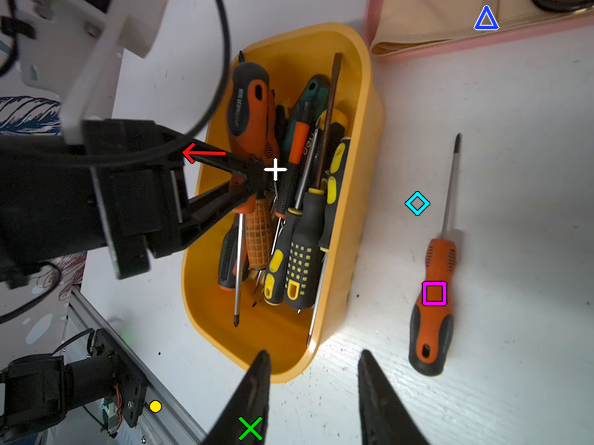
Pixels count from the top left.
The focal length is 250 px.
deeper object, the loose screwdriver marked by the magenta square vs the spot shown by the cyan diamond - the spot shown by the cyan diamond
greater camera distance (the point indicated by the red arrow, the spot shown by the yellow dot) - the spot shown by the yellow dot
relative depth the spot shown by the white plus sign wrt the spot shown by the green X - 6.8 inches
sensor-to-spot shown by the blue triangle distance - 6.5 inches
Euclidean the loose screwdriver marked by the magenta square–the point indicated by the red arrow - 6.8 inches
